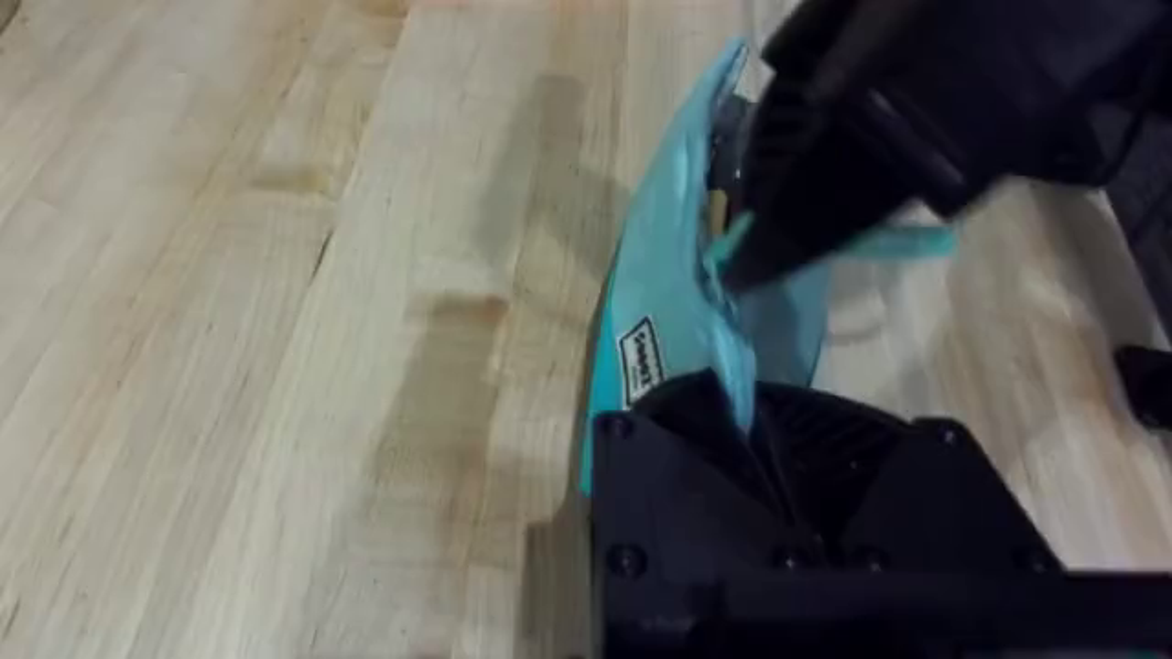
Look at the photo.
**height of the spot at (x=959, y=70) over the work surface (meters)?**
0.205m.

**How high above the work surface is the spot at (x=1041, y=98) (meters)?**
0.206m.

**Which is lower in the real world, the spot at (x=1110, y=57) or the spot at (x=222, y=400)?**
The spot at (x=222, y=400).

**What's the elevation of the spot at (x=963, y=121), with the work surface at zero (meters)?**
0.200m.

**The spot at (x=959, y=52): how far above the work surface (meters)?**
0.207m.

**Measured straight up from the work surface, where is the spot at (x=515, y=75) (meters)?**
0.000m.

